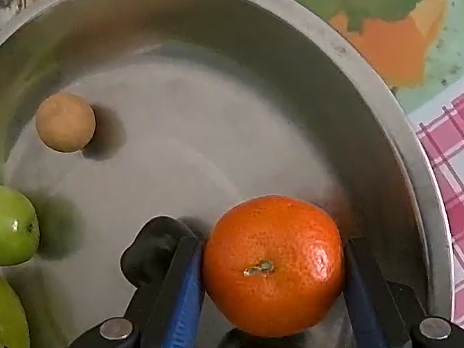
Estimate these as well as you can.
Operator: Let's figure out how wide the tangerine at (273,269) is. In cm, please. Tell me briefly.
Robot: Something like 3.6 centimetres.
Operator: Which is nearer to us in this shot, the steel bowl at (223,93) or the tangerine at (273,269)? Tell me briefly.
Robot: Pretty sure it's the tangerine.
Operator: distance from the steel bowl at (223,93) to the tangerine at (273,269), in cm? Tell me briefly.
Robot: Roughly 7.7 centimetres in a straight line.
